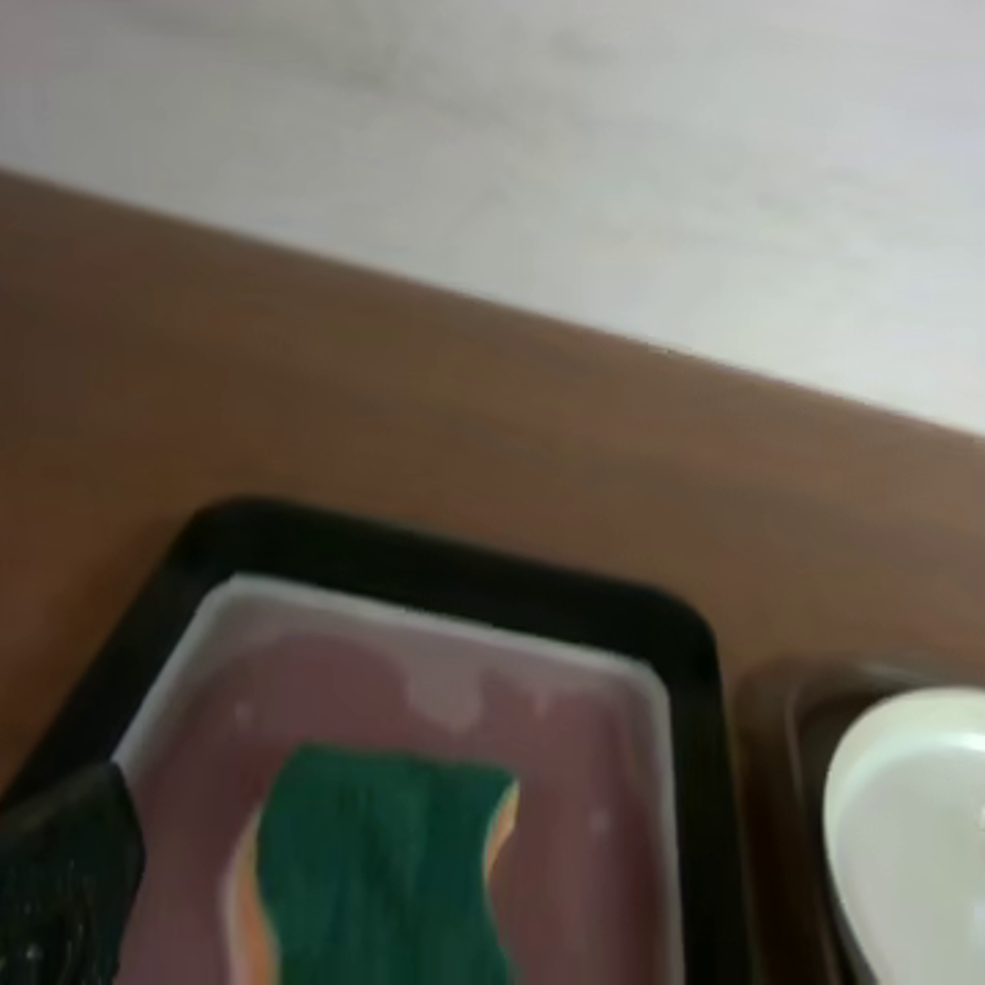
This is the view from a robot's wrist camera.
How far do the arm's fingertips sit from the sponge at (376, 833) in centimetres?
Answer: ~15.6 cm
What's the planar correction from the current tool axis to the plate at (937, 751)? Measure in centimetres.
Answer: 14.2 cm to the right and 17.8 cm down
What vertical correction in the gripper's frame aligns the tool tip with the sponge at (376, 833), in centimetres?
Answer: 10.9 cm down
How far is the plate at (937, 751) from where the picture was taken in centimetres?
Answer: ~35.7 cm
